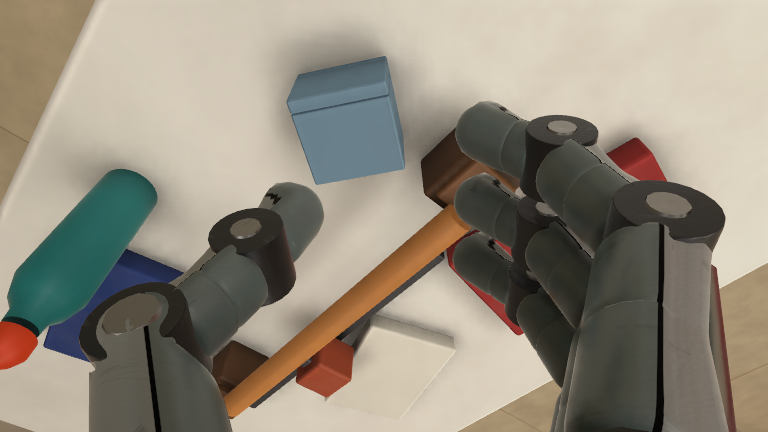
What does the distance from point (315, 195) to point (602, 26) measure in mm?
365

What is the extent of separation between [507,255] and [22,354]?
1.179 ft

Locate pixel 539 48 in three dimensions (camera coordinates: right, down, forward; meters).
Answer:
(0.132, -0.142, 0.397)

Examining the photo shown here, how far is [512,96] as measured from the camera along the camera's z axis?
0.423 m

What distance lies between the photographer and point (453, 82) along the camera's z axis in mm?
415

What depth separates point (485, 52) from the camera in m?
0.399

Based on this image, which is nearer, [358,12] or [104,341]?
[104,341]

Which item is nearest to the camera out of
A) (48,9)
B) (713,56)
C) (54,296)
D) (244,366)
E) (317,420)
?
(54,296)

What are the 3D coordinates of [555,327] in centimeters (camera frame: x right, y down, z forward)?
(3.7, 2.4, 10.2)

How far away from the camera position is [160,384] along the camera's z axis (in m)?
0.071

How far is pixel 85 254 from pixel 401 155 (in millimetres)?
271

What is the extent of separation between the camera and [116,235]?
0.418m

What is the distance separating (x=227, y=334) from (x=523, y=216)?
66 mm

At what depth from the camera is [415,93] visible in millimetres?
422

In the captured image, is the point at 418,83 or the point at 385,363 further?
the point at 385,363

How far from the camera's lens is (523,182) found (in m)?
0.098

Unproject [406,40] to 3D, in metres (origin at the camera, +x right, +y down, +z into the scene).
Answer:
(0.019, -0.147, 0.394)

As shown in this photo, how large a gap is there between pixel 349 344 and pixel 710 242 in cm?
59.9

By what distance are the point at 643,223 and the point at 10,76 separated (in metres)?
1.516

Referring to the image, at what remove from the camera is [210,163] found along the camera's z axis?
46.7 cm

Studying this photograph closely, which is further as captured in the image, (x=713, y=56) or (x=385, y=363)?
(x=385, y=363)

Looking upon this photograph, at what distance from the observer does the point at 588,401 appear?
48 millimetres

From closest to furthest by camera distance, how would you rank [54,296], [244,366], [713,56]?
1. [54,296]
2. [713,56]
3. [244,366]
